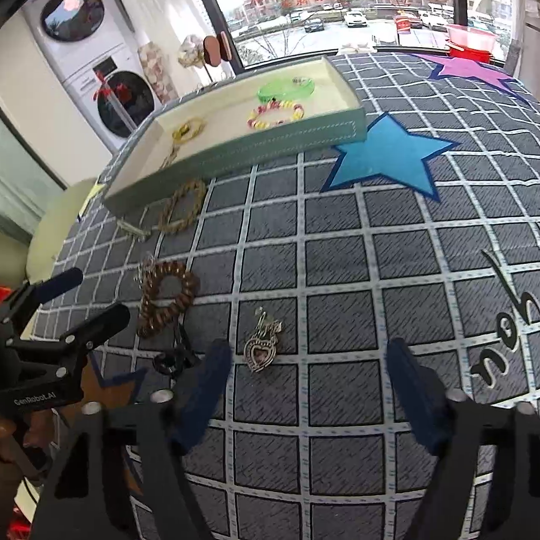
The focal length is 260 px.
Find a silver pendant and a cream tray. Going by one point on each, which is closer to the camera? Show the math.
Silver pendant: at (261, 347), depth ≈ 14.1 cm
Cream tray: at (227, 146), depth ≈ 19.9 cm
Compare the depths: 14.1 < 19.9
Closer to the camera: silver pendant
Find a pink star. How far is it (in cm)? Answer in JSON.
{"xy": [447, 70], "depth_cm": 27.7}
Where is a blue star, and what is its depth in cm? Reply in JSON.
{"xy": [392, 153], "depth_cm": 19.7}
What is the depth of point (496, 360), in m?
0.110
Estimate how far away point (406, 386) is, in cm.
8.3
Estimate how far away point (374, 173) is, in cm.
18.9
